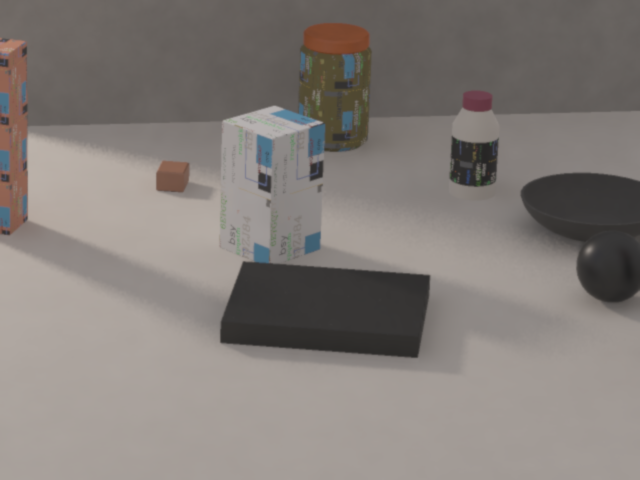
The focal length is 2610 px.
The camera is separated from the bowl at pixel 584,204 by 263 cm.
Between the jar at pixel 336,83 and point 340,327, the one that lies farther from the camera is the jar at pixel 336,83.
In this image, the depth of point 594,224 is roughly 251 cm.
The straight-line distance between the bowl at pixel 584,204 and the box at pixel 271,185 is 37 cm.
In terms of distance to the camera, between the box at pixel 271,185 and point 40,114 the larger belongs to point 40,114.
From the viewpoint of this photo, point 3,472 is 205 cm away.
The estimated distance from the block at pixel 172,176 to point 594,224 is 44 cm.
